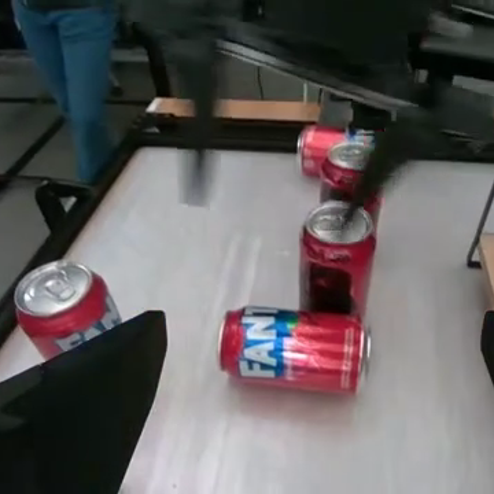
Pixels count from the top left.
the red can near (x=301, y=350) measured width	61 millimeters
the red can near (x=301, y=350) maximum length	120 millimeters
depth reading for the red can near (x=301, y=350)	351 millimeters
